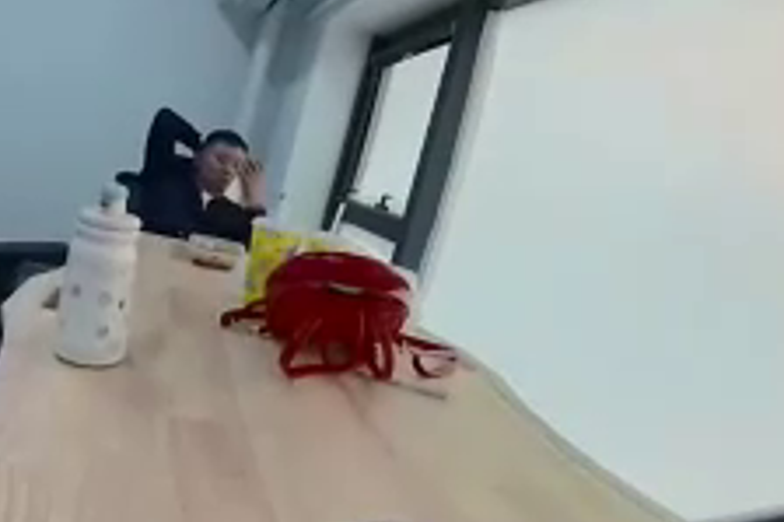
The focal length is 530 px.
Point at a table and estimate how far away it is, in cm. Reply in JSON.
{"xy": [85, 474], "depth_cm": 35.7}
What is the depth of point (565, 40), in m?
1.381
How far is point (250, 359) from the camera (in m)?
0.688
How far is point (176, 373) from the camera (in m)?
0.583
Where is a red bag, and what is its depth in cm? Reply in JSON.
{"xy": [334, 317], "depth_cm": 68.3}
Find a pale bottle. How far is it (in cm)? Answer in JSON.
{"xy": [99, 285], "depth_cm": 51.5}
